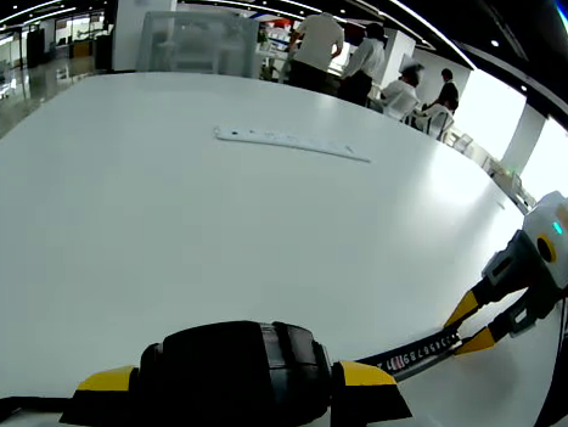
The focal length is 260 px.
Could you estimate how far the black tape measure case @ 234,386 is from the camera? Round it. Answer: 7 centimeters
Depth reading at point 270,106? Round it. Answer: 55 centimeters
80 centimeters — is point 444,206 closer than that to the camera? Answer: yes
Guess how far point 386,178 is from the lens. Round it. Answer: 42 centimeters
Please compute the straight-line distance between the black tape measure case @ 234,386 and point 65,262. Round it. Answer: 19 centimeters
